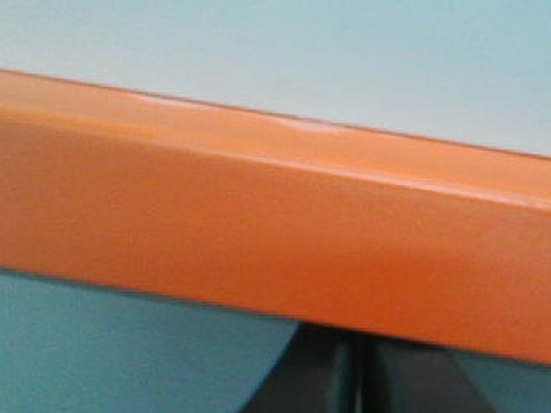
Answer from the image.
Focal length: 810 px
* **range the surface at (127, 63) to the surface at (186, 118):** 11 mm
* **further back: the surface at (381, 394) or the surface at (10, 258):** the surface at (10, 258)
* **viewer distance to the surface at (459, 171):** 107 mm
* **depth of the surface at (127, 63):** 111 mm
